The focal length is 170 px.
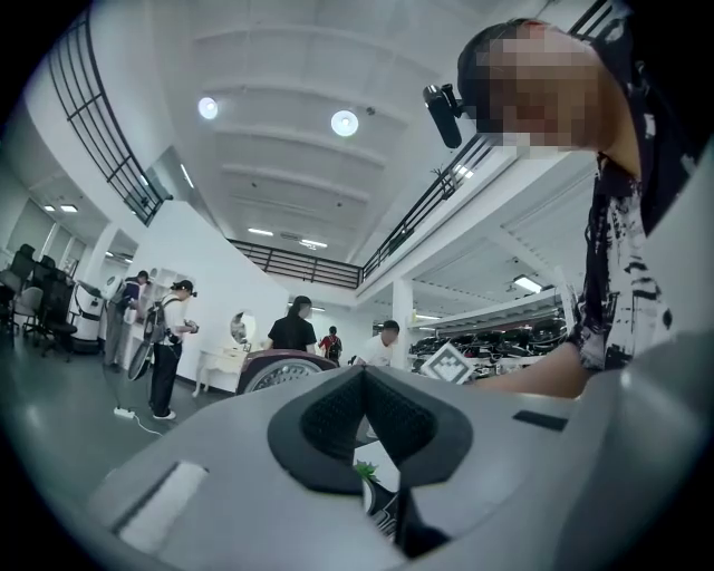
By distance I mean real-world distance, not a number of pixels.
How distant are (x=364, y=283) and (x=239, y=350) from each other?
3123 millimetres

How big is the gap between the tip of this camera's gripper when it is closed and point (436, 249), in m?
2.121

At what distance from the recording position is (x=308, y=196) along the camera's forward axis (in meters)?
5.874

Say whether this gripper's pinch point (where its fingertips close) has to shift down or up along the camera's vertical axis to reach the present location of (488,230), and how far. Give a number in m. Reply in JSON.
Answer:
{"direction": "up", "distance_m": 0.609}

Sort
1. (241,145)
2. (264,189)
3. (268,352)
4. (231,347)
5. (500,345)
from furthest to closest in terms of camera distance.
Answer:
1. (264,189)
2. (241,145)
3. (231,347)
4. (500,345)
5. (268,352)

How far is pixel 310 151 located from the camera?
4262 millimetres

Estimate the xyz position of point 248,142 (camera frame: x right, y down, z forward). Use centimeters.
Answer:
(-343.2, -442.4, 378.3)

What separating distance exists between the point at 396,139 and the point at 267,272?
5272mm

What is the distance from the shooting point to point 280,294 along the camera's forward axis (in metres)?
3.045

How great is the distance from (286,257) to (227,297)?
2.543 metres

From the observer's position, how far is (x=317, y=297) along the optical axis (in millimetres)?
4605

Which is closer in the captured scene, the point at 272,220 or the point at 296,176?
the point at 296,176

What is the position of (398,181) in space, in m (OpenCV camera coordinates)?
(1.180, -2.976, 4.402)

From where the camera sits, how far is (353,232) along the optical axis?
757.3 centimetres

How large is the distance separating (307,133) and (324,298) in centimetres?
479.6

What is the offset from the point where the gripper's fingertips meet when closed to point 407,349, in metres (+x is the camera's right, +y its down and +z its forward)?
(0.719, 0.921, 2.223)

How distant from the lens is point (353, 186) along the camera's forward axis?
5.421m

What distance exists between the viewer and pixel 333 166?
187.02 inches

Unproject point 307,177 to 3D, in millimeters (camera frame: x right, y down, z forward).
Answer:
(-1744, -3636, 5128)

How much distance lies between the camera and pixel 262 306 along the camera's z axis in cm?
285.0

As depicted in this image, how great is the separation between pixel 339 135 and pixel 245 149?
3135 mm

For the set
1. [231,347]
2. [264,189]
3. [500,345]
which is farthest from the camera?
[264,189]

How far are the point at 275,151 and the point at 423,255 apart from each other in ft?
18.133

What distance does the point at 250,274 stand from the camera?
115.11 inches

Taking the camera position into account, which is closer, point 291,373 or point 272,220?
point 291,373

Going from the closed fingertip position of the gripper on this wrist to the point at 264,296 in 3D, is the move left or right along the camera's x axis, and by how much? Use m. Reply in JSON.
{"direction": "left", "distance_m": 1.748}

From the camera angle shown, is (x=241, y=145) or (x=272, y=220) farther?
(x=272, y=220)
